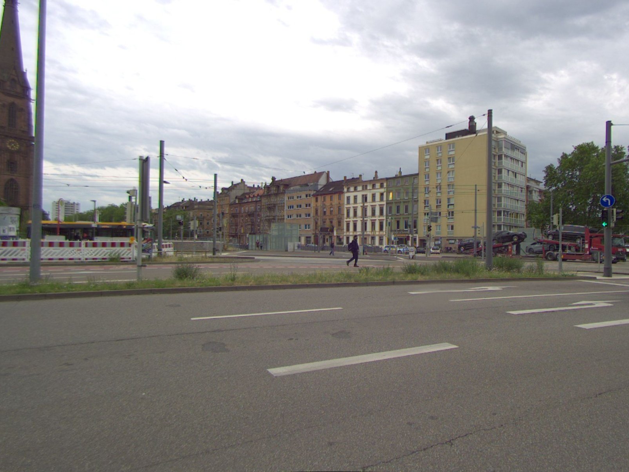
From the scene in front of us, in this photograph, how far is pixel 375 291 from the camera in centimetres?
1021

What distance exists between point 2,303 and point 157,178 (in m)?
17.8

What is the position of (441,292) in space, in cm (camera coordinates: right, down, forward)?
(337, 145, 1006)

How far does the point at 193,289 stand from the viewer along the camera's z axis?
9.60 m

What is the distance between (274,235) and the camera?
60.8 metres

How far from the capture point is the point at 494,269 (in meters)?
14.8

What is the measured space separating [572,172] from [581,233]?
37.3 meters

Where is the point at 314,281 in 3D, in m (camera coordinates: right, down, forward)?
(0.02, 1.25, 11.17)

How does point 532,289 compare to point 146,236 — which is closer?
point 532,289

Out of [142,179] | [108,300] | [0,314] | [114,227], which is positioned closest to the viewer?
[0,314]

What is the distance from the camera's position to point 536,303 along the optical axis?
347 inches

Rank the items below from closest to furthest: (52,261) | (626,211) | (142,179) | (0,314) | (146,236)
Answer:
(0,314)
(142,179)
(52,261)
(146,236)
(626,211)

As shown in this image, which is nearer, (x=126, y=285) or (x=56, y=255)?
(x=126, y=285)

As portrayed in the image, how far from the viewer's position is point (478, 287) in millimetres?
11401

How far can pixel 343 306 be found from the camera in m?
7.99

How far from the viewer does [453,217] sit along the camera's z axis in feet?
257

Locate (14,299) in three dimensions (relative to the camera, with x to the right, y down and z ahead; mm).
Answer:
(-5890, 1208, 7959)

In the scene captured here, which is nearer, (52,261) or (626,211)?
(52,261)

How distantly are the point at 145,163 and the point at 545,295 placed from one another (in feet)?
36.5

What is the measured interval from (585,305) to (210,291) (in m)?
8.86

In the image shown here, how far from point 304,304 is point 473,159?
249ft

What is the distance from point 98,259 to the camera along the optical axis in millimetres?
19582

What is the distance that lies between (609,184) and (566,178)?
7.34m
